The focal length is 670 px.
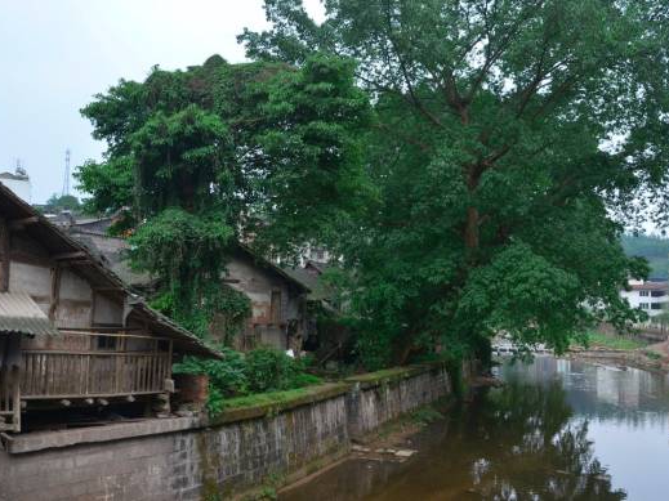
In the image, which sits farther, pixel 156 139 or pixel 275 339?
pixel 275 339

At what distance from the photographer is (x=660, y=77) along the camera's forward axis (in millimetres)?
24957

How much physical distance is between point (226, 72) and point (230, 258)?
7945 mm

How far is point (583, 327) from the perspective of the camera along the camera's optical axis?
87.4 feet

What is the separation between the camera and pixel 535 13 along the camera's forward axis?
82.9 ft

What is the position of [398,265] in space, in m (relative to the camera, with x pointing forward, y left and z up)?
(28.35, -2.72, -0.65)

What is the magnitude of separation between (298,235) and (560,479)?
451 inches

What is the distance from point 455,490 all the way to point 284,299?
13750 millimetres

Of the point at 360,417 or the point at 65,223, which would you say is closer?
the point at 360,417

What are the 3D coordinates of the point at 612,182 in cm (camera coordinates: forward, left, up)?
(2732, -1135, 278)

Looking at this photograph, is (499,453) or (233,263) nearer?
(499,453)

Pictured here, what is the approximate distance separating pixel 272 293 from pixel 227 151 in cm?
1113

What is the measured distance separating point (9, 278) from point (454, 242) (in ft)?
66.3

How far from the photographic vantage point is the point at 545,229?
2704cm

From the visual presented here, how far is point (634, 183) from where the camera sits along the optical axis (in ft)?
90.3

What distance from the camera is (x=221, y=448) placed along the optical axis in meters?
15.5

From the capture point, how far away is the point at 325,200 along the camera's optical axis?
23.1 metres

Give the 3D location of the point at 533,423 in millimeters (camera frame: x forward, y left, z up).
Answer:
(30192, -8938, -7777)

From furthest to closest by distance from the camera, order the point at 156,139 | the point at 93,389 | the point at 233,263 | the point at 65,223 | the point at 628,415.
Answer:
the point at 65,223
the point at 628,415
the point at 233,263
the point at 156,139
the point at 93,389

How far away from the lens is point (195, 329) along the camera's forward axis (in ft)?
63.2

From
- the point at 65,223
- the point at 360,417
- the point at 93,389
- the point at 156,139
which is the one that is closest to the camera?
the point at 93,389

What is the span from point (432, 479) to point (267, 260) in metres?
11.9

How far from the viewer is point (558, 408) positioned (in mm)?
34757
